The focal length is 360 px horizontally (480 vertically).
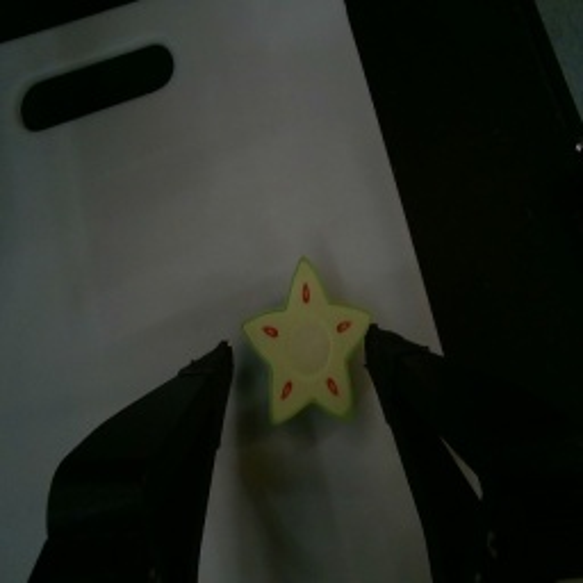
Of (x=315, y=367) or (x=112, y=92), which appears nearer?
(x=315, y=367)

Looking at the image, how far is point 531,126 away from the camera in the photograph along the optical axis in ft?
0.538

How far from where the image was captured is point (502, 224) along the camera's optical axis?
15.8 centimetres

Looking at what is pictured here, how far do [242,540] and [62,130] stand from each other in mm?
155

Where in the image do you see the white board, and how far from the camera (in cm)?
(135, 251), 15.3 cm

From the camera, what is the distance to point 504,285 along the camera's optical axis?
155 millimetres

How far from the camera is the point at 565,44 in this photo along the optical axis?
0.169 m

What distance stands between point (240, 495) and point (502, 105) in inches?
6.88

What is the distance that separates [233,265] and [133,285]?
1.69 inches

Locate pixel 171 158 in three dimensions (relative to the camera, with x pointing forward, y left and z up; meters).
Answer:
(0.159, 0.054, 0.045)

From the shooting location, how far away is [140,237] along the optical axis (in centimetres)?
15.4

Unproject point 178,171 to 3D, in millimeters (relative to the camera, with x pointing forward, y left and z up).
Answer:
(158, 50, 41)

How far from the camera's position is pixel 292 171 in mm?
159

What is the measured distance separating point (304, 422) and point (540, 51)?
0.171 meters

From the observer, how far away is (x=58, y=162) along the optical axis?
158mm

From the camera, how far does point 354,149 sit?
0.161 m
